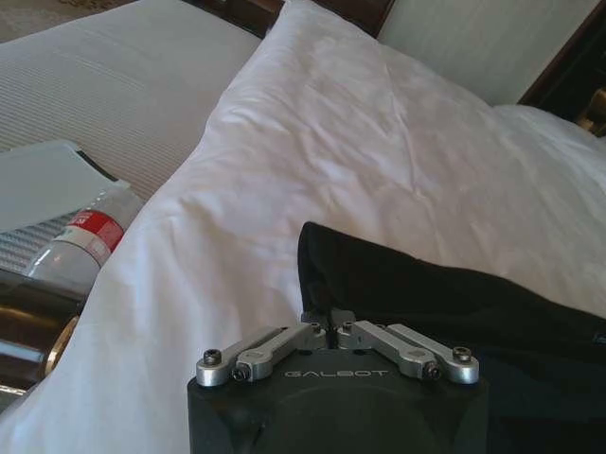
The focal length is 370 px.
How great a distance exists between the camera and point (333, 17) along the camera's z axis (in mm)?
1382

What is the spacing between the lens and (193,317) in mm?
271

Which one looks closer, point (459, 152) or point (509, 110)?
point (459, 152)

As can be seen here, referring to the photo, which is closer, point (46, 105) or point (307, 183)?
point (307, 183)

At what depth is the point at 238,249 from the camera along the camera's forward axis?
34.5cm

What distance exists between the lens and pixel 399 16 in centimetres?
316.0

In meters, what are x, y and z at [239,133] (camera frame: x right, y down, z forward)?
(-0.086, -0.129, 0.487)

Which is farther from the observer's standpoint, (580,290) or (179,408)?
(580,290)

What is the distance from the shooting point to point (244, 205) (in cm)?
38.5

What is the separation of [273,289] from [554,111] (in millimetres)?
3886

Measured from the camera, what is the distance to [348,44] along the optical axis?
3.737 ft

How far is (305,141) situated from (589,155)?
1.22 m

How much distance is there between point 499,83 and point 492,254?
11.689 feet

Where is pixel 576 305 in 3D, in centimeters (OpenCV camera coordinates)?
(39.1, 10.4, 53.5)

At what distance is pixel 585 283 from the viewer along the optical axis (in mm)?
611

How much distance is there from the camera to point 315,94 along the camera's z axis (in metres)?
0.70

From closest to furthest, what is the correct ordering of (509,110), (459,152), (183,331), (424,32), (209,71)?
(183,331) → (459,152) → (209,71) → (509,110) → (424,32)

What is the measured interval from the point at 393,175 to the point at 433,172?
9.6cm

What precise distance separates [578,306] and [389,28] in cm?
329.5

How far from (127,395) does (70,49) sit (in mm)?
854

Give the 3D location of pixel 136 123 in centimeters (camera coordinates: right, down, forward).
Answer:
(-31.8, -20.7, 70.1)

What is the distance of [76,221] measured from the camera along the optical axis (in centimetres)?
42.2

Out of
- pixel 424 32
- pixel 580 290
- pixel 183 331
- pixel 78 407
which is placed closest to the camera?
pixel 78 407
